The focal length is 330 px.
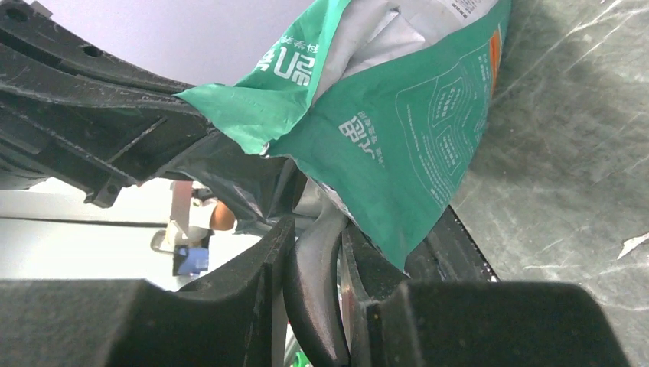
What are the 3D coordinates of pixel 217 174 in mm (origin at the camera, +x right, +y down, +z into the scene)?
(-75, -5, 221)

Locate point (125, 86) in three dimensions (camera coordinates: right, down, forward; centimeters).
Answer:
(-10.7, -5.0, 17.1)

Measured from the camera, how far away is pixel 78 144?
7.01 inches

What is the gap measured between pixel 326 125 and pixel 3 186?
244 mm

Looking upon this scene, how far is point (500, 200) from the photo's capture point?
35.1 cm

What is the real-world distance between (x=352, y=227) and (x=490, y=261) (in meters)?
0.290

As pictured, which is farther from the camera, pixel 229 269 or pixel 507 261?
pixel 507 261

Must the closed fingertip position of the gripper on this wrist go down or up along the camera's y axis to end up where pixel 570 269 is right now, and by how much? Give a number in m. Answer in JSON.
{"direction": "down", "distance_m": 0.056}

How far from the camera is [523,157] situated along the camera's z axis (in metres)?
0.330

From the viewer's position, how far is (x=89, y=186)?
0.193m

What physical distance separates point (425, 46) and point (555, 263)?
23.5cm

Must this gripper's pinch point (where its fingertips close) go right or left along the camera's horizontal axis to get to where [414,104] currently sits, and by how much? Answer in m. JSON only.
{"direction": "right", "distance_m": 0.051}

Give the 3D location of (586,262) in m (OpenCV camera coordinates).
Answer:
(0.209, 0.066, 0.268)

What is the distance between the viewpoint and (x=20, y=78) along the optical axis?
153 mm

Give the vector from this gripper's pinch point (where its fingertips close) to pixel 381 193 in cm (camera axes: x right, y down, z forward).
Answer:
(2.9, -1.4, 0.3)

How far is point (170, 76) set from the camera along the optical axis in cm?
62.4

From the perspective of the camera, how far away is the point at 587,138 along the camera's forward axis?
277mm

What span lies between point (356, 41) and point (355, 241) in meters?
0.107

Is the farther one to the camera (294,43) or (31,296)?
(294,43)

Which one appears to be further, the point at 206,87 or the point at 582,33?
the point at 582,33

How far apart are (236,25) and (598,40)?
1.727 ft

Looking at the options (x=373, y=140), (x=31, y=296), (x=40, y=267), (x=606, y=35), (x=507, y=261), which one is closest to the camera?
(x=31, y=296)

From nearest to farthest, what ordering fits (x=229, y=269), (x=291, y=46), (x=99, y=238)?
(x=229, y=269), (x=291, y=46), (x=99, y=238)

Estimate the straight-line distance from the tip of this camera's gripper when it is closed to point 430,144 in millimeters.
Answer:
82

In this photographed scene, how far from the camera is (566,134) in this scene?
29.3cm

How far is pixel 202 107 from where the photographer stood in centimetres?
16.4

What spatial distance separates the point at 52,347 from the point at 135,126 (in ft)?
0.602
